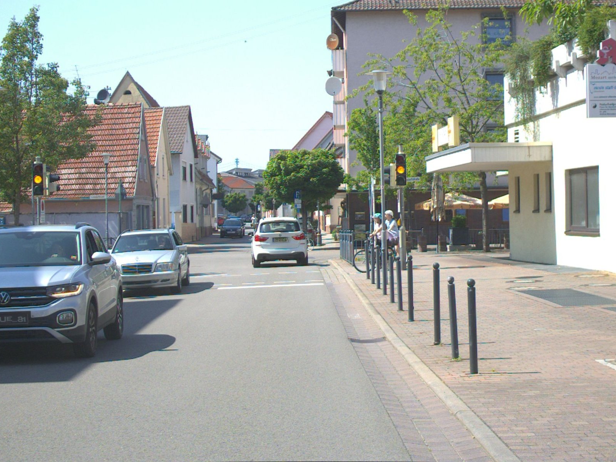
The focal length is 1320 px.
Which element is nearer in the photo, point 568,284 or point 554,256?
point 568,284

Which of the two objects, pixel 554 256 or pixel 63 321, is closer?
pixel 63 321

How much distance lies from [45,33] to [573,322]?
24.5 m

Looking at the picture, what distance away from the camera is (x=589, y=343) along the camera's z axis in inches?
625

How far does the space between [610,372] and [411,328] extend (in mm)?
6427

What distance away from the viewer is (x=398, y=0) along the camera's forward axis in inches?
2708

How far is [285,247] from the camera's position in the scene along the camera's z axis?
4209cm

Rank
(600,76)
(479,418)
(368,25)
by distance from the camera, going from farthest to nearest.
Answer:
(368,25) > (600,76) > (479,418)

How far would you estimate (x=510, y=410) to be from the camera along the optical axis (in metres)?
10.7

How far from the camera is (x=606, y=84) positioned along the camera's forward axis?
2579cm

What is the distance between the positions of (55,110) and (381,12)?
107 feet

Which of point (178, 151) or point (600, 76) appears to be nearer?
point (600, 76)

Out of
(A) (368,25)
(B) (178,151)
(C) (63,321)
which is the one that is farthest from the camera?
(B) (178,151)

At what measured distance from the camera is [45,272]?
15.3 metres

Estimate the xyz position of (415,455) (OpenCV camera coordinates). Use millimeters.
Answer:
(728, 1505, 8920)

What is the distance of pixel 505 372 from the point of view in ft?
43.5

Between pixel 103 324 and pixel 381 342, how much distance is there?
4.32 meters

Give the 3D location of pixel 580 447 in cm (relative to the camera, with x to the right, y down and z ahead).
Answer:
(185, 146, 897)

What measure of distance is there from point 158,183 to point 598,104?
138 feet

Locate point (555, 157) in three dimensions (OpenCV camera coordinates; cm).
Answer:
(619, -184, 3298)

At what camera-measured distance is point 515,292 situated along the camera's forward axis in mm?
25362

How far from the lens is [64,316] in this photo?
14.7 m

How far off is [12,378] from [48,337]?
4.28 feet
